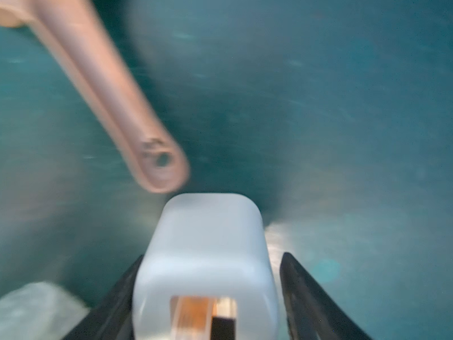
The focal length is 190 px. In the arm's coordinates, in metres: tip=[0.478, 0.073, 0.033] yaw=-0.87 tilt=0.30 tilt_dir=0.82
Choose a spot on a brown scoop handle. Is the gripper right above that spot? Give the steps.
Brown scoop handle: at (115, 102)
Going straight down, the gripper lands at: (211, 250)
Gap right in the picture ≈ -0.042 m
Gap up in the picture ≈ 0.076 m
Picture right, in the arm's axes = (cos(yaw), sin(yaw)) = (cos(-0.87), sin(-0.87)) = (0.645, -0.764)
Picture up, in the arm's axes = (-sin(yaw), cos(yaw)) = (0.764, 0.645)
Move = gap right × picture right + gap up × picture up = -0.042 × (0.645, -0.764) + 0.076 × (0.764, 0.645) = (0.031, 0.081) m
New position = tip + move = (0.478, 0.073) + (0.031, 0.081) = (0.509, 0.154) m
Distance to move = √(0.031² + 0.081²) = 0.087 m
Lined up (within 0.02 m)? 0.087 ≥ 0.02, so no
